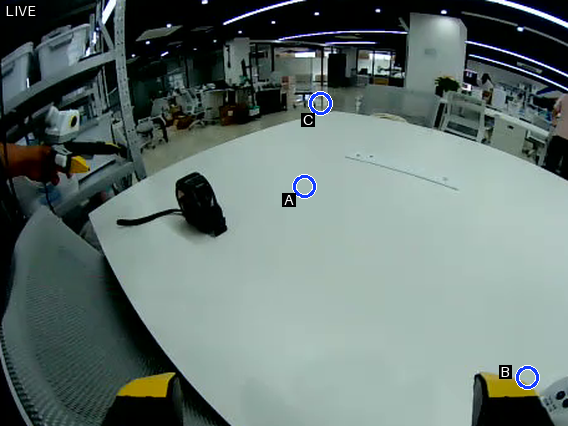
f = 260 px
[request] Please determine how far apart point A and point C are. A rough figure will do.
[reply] 217 in
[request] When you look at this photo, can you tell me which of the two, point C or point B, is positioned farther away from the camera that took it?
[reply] Point C
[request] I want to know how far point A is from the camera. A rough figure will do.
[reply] 21 in
